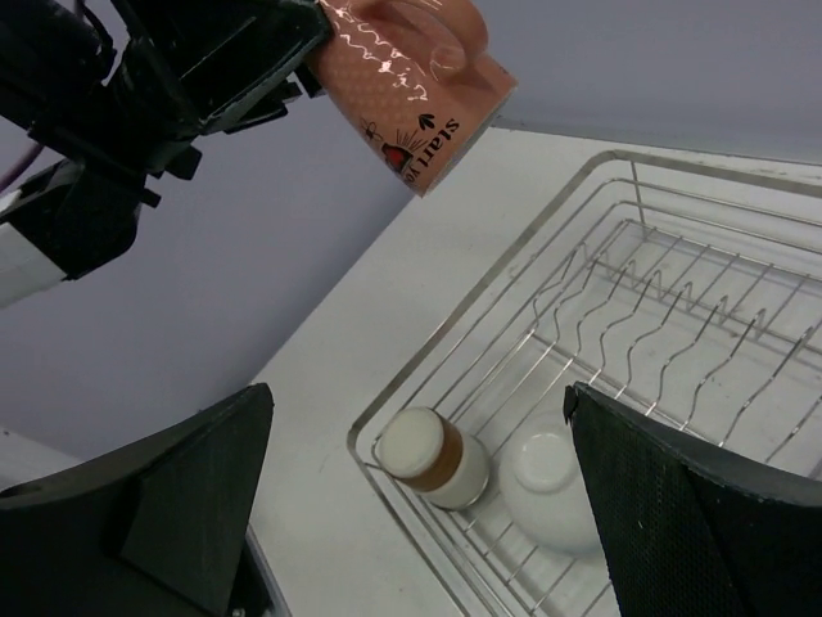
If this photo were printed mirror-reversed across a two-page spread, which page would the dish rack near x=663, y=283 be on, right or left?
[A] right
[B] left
[B]
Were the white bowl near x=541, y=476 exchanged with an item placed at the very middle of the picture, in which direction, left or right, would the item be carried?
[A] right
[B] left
[A]
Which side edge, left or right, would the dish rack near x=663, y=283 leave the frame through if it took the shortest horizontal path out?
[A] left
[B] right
[B]
